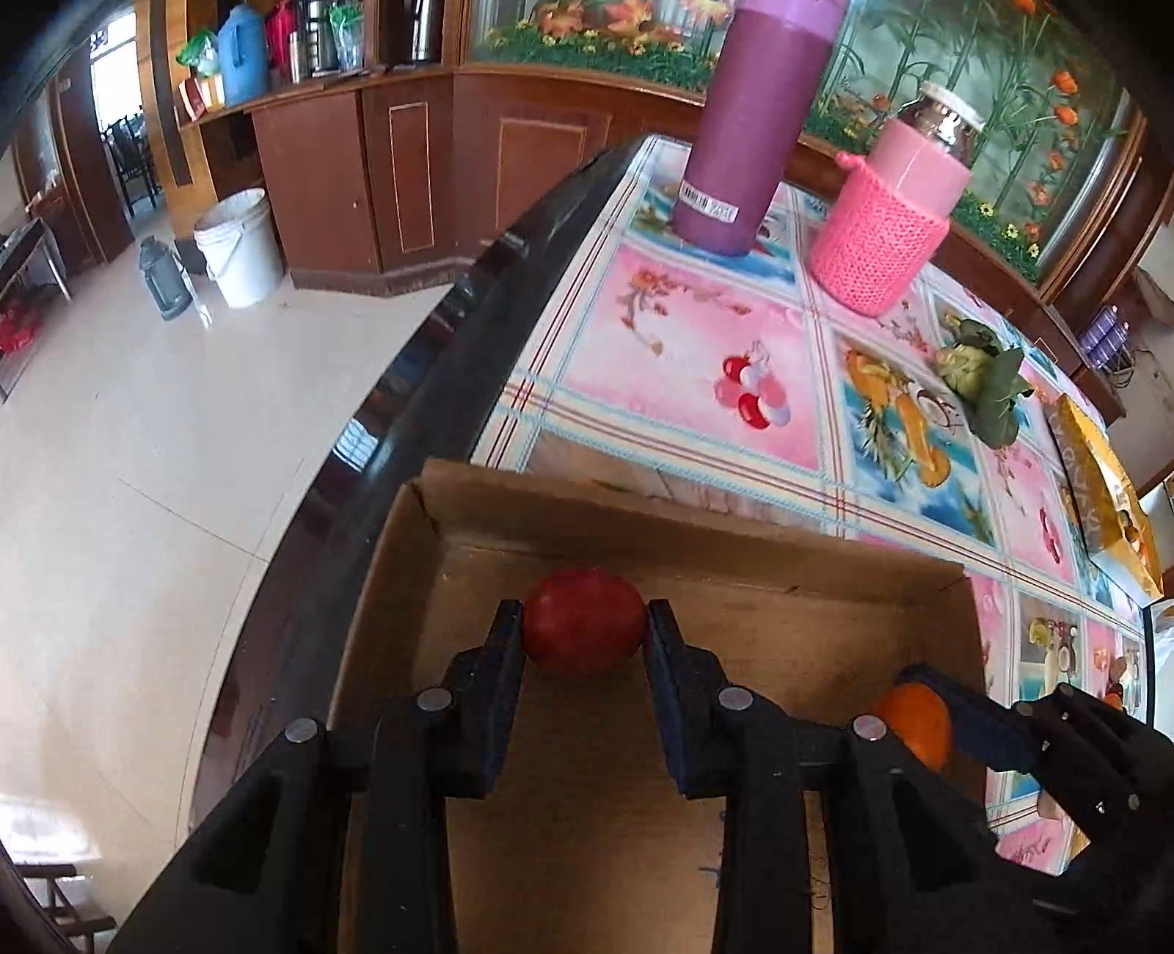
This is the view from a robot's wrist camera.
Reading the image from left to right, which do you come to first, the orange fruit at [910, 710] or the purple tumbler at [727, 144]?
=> The purple tumbler.
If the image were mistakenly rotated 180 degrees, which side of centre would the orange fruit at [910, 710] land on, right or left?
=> Left.
